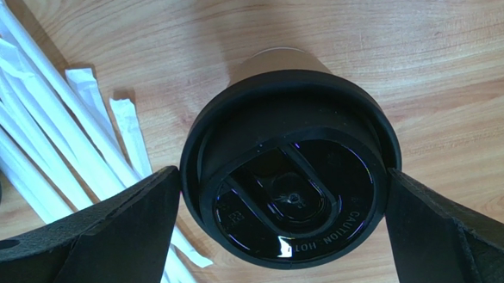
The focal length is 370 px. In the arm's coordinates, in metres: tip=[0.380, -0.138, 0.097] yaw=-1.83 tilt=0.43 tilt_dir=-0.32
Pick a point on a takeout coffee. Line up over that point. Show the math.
Takeout coffee: at (289, 170)
Going straight down, the gripper lands at: (280, 175)
Offset right in the image ~ 0.003 m
Offset up in the image ~ 0.010 m
Image right, in the arm's axes = (cos(yaw), sin(yaw)) = (cos(-1.83), sin(-1.83)) = (-0.256, -0.967)
Image up, in the arm's axes = (-sin(yaw), cos(yaw)) = (0.967, -0.256)
Move = offset right * image right + offset up * image up = 0.003 * (-0.256, -0.967) + 0.010 * (0.967, -0.256) = (0.009, -0.005) m
Target = tip + move = (0.380, -0.138) + (0.009, -0.005) = (0.389, -0.143) m
Distance to move = sqrt(0.009**2 + (-0.005)**2) = 0.010 m
Lined up before moving (within 0.02 m)? 0.010 < 0.02, so yes
